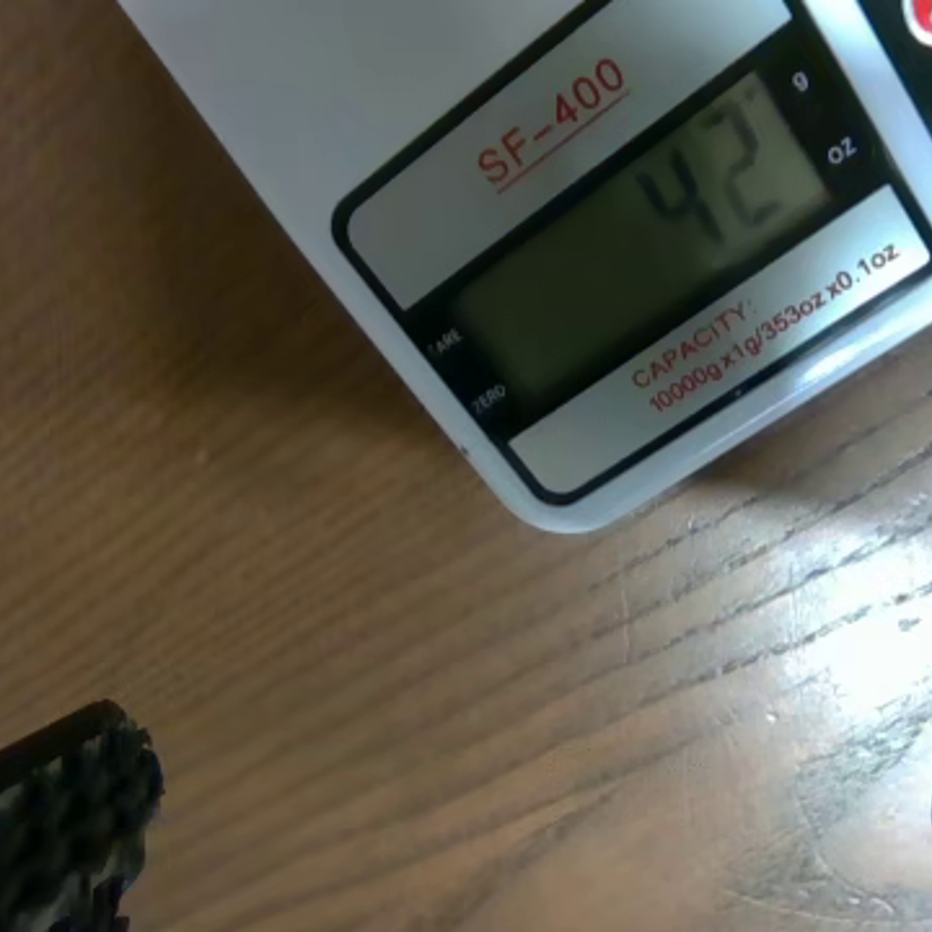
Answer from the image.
Prompt: Suppose someone pokes the scale at (635, 205) so it slides left in the picture; does it go toward the centre or away from the centre of the frame?
[1] toward the centre [2] away from the centre
Response: [1] toward the centre

Prompt: To set a sponge in the same half of the image as the part of the scale at (635, 205), should the robot put it in the left or right half?
[1] left [2] right
Response: [2] right

